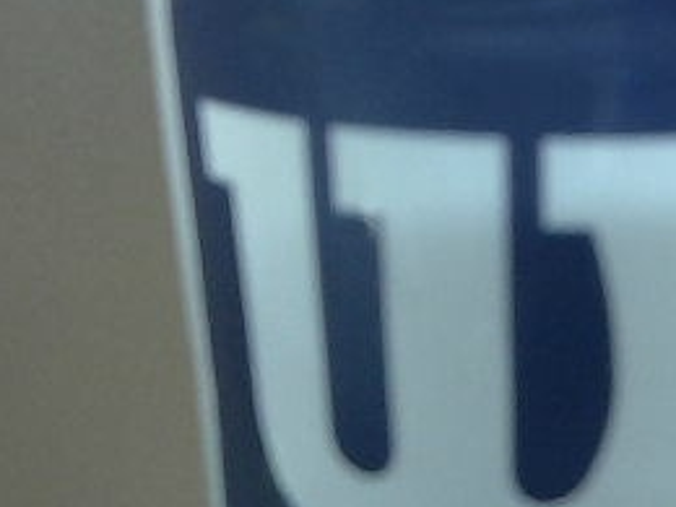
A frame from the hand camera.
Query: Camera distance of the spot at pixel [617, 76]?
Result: 10.8 centimeters or so.
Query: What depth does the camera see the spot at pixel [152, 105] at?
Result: About 19.5 centimeters from the camera.
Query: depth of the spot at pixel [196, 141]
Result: The camera is 13.6 centimeters from the spot at pixel [196, 141].
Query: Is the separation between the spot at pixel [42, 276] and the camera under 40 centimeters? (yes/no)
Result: Yes
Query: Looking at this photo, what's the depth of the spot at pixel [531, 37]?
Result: Maybe 10.8 centimeters.
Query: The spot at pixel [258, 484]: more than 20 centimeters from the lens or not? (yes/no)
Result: No
